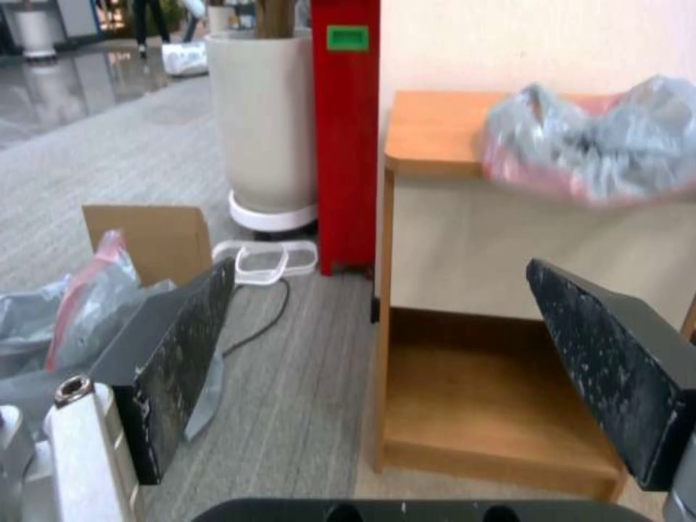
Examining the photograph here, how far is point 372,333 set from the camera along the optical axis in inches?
34.38

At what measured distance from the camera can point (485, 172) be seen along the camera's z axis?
383 mm

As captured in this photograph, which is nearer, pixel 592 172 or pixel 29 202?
pixel 592 172

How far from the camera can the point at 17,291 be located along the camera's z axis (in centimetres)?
101.0

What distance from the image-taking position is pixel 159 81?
3.465 metres

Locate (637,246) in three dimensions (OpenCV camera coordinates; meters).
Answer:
(0.328, -0.011, 0.397)

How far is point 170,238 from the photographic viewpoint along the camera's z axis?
2.856 ft

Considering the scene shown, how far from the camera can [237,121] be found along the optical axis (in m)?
1.007

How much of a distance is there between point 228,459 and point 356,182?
0.584 metres

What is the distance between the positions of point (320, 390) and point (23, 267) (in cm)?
104.4

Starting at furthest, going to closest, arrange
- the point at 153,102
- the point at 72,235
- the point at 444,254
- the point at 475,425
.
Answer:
the point at 153,102 → the point at 72,235 → the point at 475,425 → the point at 444,254

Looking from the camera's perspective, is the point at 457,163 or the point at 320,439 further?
the point at 320,439

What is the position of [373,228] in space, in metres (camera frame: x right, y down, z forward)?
(0.071, -0.069, 1.010)

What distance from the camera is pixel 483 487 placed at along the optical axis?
0.593m

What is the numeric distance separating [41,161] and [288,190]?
5.335 ft

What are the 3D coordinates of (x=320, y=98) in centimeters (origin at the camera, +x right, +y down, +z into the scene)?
(-7.1, -30.0, 87.2)

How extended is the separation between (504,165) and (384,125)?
382 millimetres

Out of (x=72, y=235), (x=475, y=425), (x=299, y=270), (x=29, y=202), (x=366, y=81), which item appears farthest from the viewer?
(x=29, y=202)

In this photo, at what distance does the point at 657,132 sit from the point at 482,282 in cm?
21.1

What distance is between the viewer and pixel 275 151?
1033 mm

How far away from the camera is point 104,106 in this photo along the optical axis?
2737 millimetres

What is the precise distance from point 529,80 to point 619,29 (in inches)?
5.93
